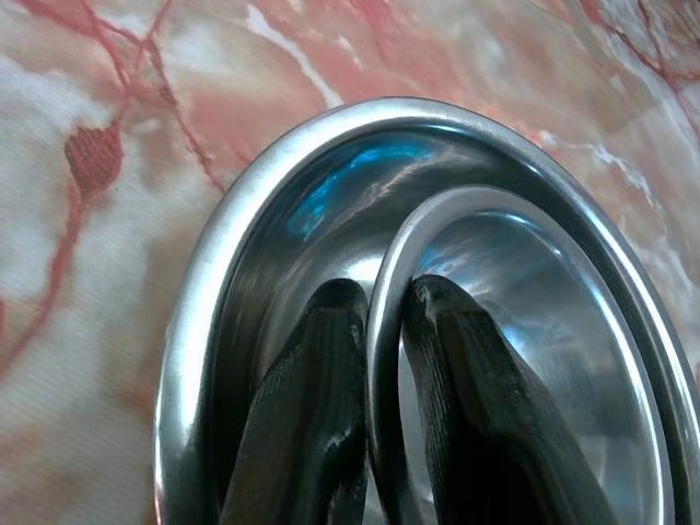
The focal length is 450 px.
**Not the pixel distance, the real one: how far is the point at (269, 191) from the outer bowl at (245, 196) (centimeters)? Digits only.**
0.6

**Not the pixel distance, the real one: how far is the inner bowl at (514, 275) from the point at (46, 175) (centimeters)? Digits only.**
14.8

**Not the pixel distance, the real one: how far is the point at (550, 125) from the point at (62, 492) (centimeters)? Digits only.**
28.2

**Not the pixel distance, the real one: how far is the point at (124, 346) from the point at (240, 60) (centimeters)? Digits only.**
11.1

